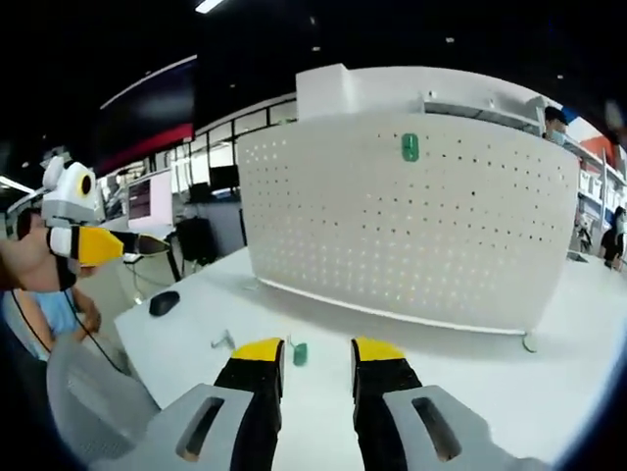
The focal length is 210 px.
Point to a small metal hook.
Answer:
(222,340)

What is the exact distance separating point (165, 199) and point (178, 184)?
17.728 feet

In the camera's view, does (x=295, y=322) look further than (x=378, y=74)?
No

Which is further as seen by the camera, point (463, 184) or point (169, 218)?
point (169, 218)

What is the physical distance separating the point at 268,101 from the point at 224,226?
108.38 inches

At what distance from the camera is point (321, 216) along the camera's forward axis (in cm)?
38.3

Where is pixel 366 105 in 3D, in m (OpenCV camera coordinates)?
(0.672, -1.864, 2.305)

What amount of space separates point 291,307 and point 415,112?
9.076ft

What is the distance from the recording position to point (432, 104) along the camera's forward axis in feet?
5.04

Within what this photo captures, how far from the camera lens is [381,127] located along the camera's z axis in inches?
10.93

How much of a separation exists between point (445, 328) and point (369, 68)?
124.39 inches

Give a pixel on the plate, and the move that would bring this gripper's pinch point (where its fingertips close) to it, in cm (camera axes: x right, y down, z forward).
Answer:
[411, 235], offset (14.4, -6.7, 18.8)

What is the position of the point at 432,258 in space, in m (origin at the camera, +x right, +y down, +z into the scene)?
(0.193, 0.026, 0.309)

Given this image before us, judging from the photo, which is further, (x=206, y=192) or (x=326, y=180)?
(x=206, y=192)

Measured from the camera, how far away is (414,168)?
0.910 ft

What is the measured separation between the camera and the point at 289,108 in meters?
3.24

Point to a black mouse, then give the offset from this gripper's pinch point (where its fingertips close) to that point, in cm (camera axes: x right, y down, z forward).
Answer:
(164, 302), offset (-38.4, 8.9, 26.2)

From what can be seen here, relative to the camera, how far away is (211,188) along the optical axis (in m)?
2.64

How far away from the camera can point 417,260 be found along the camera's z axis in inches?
12.73

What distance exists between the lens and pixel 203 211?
2388mm
